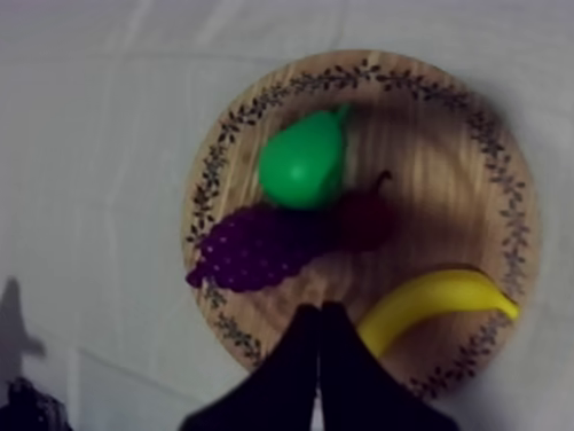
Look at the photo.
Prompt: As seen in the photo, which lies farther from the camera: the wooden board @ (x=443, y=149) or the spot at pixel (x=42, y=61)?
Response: the spot at pixel (x=42, y=61)

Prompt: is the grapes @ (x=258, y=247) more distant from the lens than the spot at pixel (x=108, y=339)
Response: no

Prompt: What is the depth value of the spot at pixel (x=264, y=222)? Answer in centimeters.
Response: 35.2 cm

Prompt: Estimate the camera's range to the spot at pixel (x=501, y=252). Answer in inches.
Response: 12.8 in

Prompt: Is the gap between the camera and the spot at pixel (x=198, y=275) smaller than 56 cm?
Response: yes

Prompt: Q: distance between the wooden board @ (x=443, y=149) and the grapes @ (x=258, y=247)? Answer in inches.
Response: 6.6 in

